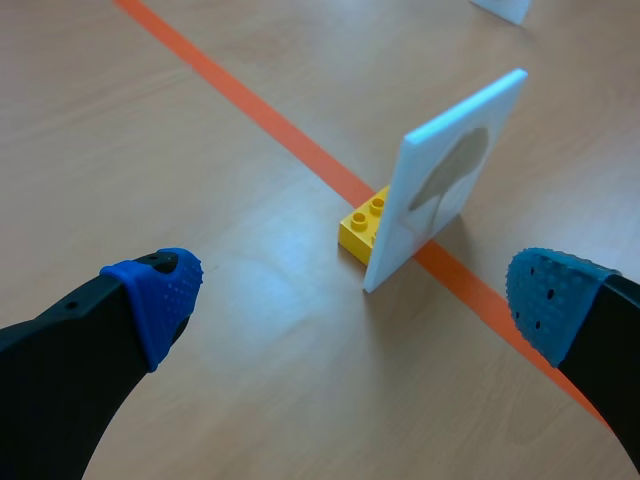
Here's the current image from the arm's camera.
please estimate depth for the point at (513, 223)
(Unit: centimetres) It's roughly 24.5 centimetres from the lens.
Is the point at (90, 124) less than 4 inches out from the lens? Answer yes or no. No
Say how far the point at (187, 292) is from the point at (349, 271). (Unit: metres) Looks like 0.129 metres.
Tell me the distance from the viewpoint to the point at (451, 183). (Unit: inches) Looks like 7.7 inches.
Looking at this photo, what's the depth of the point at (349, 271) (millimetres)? The point at (349, 271) sits about 222 millimetres away.
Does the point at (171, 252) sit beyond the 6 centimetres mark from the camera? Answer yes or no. Yes
